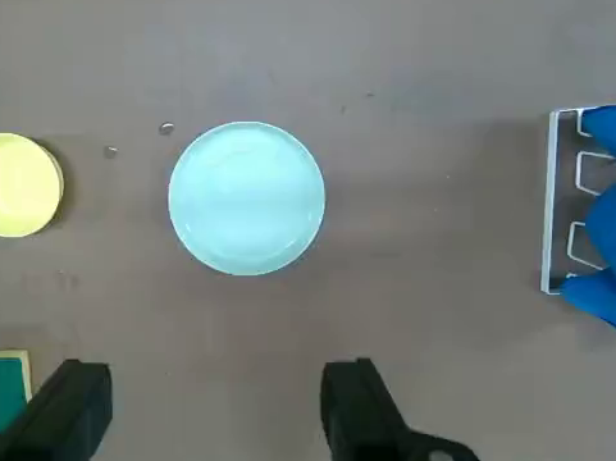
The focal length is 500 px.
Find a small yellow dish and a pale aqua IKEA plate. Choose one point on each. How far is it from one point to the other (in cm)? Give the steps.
Small yellow dish: at (9, 183), depth ≈ 59.3 cm
Pale aqua IKEA plate: at (245, 192), depth ≈ 59.9 cm
Offset in the image plane ≈ 28.3 cm
Depth offset = 59.9 - 59.3 = 0.6 cm
Straight-line distance = √(offset in the image plane² + depth offset²) = √(28.3² + 0.6²) = 28.3 cm
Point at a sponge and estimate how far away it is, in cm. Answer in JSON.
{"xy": [0, 374], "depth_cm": 62.0}
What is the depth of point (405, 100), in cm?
57.9
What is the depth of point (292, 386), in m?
0.651
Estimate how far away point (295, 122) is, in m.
0.585
